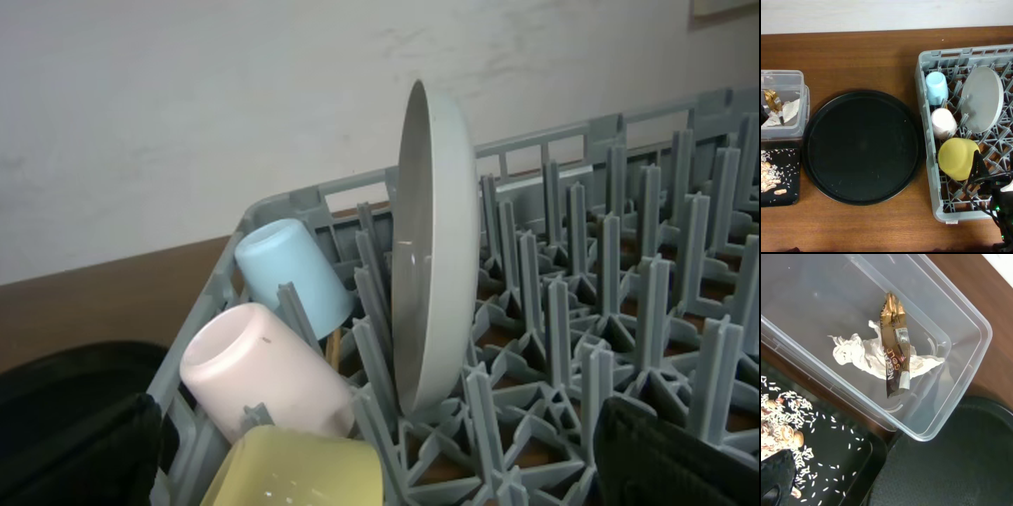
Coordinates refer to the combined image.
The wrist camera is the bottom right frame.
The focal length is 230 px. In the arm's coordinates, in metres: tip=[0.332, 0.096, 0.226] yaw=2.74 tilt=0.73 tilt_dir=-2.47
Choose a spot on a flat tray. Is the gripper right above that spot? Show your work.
Flat tray: at (872, 453)
Going straight down, the gripper lands at: (839, 431)
Gap right in the image: about 0.047 m
Gap up in the image: about -0.032 m
Image right, in the arm's axes = (cos(yaw), sin(yaw)) = (cos(2.74), sin(2.74)) = (-0.920, 0.391)
Image up, in the arm's axes = (-sin(yaw), cos(yaw)) = (-0.391, -0.920)
Move = gap right * image right + gap up * image up = 0.047 * (-0.920, 0.391) + (-0.032) * (-0.391, -0.920) = (-0.031, 0.048) m
New position = tip + move = (0.332, 0.096) + (-0.031, 0.048) = (0.301, 0.144) m
Length of the move = sqrt((-0.031)^2 + 0.048^2) = 0.057 m
Lined up (within 0.02 m)? 0.057 >= 0.02, so no
